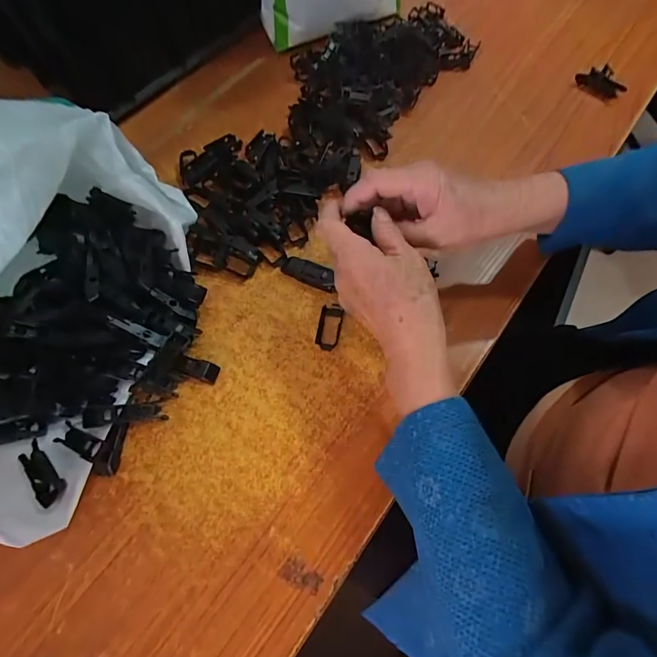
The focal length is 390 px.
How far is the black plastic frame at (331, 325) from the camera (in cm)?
40.4
